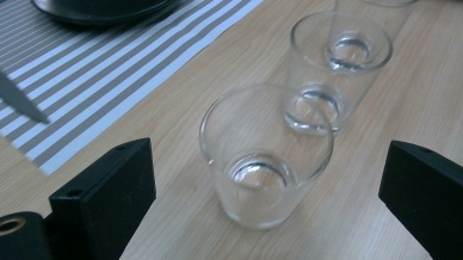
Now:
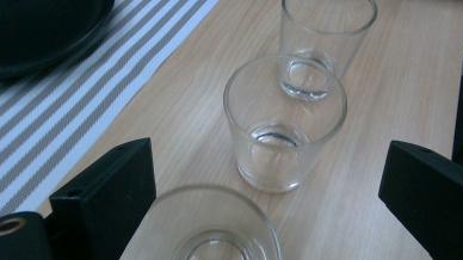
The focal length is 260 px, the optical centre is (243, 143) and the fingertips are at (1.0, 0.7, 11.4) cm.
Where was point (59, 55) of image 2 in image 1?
[140, 12]
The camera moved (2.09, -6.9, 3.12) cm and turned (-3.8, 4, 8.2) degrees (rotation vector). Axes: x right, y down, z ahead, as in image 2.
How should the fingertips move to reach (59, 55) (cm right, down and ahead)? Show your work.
Match in image 1: (140, 12)
Lens distortion: small
With the camera's turn undone = (140, 12) rotated by (3.8, -4, -8.2) degrees = (94, 3)
Parallax in y = 3 - 55 = -52 px
Pixels from centre = 3 - 143 = -140 px
Depth = (focal length × move down - pixels from centre × move ahead) / parallax = (260 × (-6.9) - (-140) × 3.12) / (-52) = (-1794 - (-436.8)) / (-52) = -1357.2 / (-52) = 26.1 cm
Right of the camera ≈ -18.8 cm
Down from the camera ≈ -8.9 cm
Offset = (right, down, depth) - fingertips = (-18.8, -8.9, 26.1) - (1.0, 0.7, 11.4) = (-19.8, -9.6, 14.7) cm
Is that point where the fingertips would close? no
